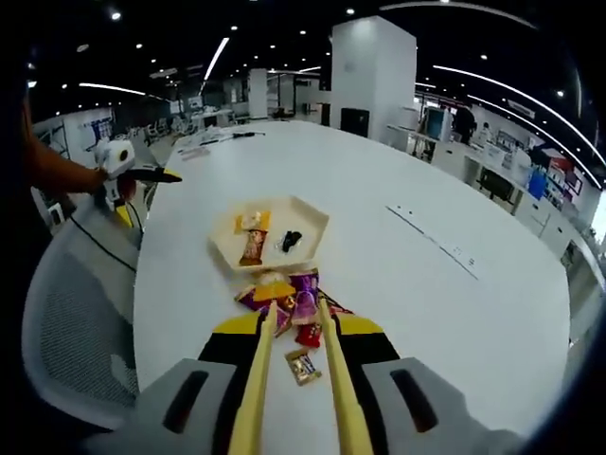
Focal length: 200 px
Input: Depth-wise, how much farther is the surface at 403,92 than the surface at 359,208, in centimetres? Format: JSON
Output: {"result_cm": 188.8}
Input: From the surface at 373,81, how far is the surface at 344,64, in centimetres? Format: JSON
Output: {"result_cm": 71.3}
Input: Where in the image can you see a hexagonal tray? Format: JSON
Output: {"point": [270, 234]}
